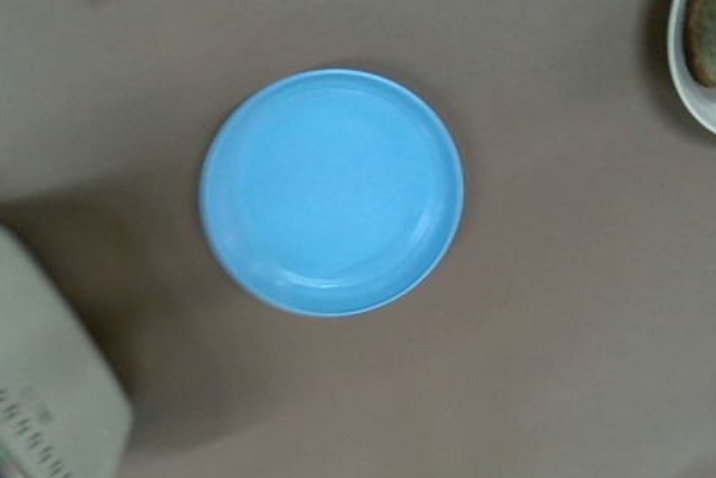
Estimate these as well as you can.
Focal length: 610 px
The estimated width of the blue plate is 8 in.
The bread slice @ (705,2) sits 16 in from the camera.
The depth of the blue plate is 19 in.
